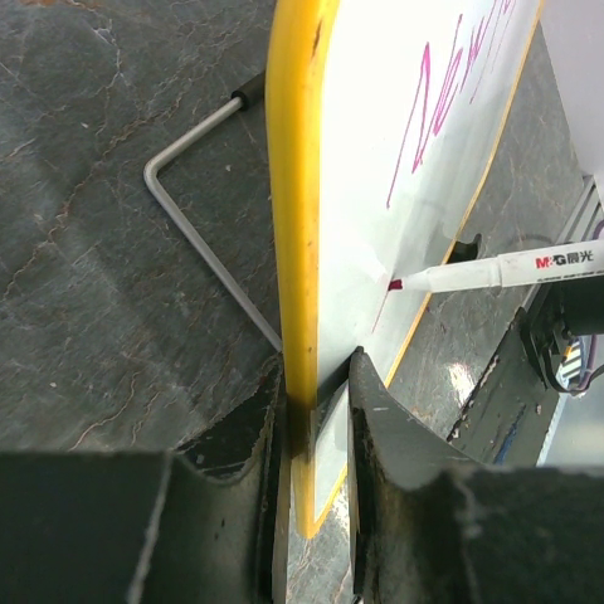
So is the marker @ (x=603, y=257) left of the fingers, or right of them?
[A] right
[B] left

A

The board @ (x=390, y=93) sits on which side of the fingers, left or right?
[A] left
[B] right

B

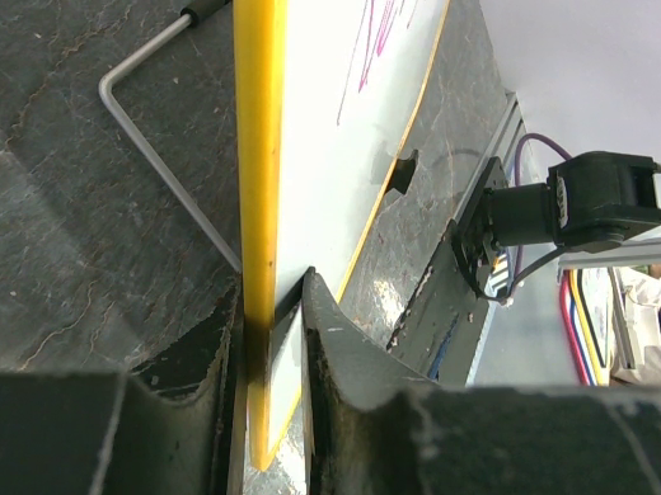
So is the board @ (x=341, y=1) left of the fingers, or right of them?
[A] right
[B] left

A

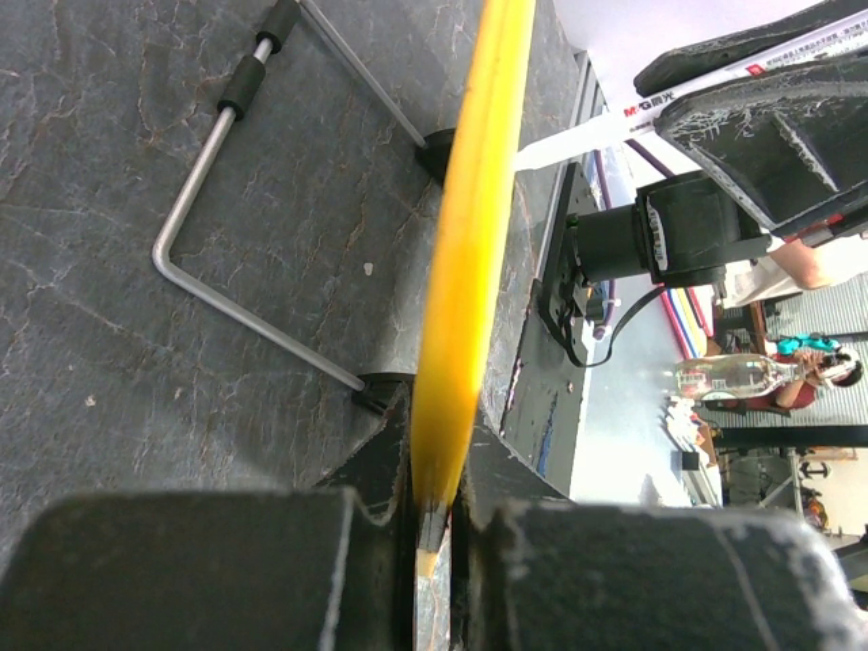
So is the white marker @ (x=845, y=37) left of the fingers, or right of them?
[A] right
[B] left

A

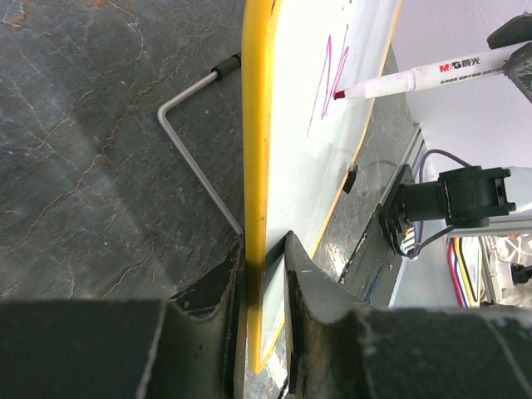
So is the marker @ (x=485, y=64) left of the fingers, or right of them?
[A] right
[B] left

A

